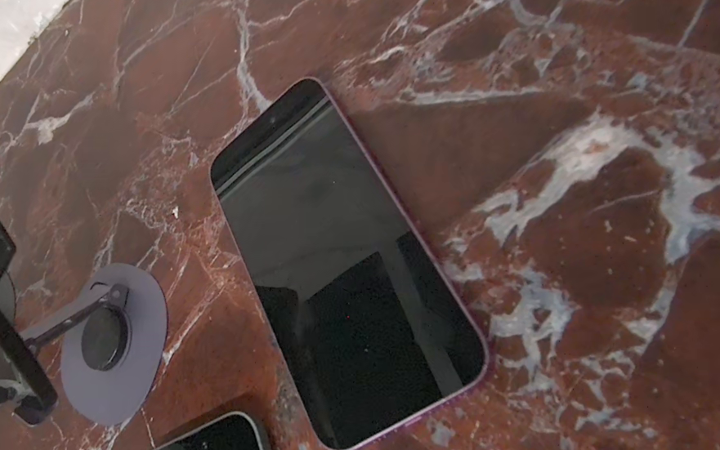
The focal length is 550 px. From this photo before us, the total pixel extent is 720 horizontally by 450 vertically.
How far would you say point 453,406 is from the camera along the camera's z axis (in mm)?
211

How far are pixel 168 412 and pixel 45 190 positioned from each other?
19.5 centimetres

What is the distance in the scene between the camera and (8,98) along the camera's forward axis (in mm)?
412

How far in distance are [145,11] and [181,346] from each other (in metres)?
0.222

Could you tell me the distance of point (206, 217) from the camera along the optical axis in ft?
0.927

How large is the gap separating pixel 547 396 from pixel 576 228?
5.3cm

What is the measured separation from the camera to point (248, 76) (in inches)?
11.74

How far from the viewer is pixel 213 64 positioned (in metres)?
0.312

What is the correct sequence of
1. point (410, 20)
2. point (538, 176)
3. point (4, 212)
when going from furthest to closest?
point (4, 212) > point (410, 20) > point (538, 176)

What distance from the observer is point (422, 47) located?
0.259 m

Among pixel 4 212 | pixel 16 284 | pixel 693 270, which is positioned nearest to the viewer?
pixel 693 270

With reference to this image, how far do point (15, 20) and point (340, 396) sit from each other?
0.440 metres

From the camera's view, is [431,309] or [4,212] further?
[4,212]

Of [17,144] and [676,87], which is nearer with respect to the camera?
[676,87]

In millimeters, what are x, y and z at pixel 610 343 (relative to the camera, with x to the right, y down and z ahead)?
(72, 35, 200)

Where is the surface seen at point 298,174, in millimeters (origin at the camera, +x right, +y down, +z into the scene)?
(-30, -21, 255)

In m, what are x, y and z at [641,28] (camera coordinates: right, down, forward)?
(0.089, -0.062, 0.226)

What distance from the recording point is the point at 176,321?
27.0 cm

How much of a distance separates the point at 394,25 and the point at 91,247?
20.9 centimetres

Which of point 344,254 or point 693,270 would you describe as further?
point 344,254

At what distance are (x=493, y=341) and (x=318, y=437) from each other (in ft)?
0.237

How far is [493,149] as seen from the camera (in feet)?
0.764

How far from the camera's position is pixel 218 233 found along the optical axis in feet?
0.904
